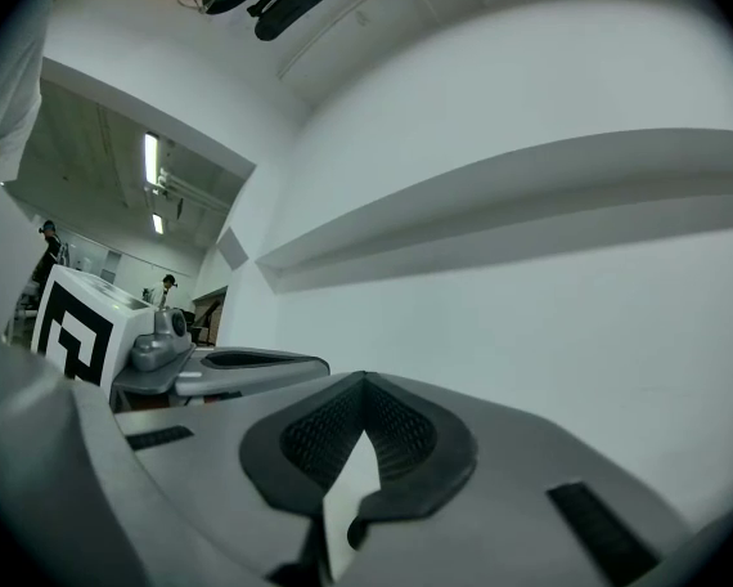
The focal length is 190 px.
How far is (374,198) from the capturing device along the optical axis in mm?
450

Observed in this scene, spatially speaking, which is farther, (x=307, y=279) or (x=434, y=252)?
(x=307, y=279)

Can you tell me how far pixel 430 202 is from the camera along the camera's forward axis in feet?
1.430

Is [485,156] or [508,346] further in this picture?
[508,346]

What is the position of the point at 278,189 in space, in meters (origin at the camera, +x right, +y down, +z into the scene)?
(-0.564, -0.649, 1.079)

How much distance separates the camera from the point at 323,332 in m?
0.706

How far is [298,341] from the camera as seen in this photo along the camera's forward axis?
0.796m

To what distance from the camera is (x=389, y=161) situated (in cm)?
46.0

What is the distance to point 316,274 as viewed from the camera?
820mm

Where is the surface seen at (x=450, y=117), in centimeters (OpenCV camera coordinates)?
(21.4, -44.6, 36.0)

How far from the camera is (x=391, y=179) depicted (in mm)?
432

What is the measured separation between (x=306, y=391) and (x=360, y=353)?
51.0 cm

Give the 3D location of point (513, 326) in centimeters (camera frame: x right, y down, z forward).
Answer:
(29.8, 7.1, 33.7)

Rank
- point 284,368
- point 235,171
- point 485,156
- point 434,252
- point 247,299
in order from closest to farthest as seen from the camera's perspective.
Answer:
point 284,368
point 485,156
point 434,252
point 247,299
point 235,171

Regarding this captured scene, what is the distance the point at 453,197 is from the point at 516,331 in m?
0.329

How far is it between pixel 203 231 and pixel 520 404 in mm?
5776

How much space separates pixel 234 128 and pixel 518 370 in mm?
1871

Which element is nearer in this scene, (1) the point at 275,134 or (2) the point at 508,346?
(2) the point at 508,346

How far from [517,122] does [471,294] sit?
0.389 meters

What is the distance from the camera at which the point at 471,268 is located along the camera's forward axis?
1.382 feet

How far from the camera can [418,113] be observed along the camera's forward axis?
17.38 inches

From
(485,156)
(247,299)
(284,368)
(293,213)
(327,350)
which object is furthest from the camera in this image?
(247,299)

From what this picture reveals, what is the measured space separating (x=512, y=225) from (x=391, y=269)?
1.126 feet
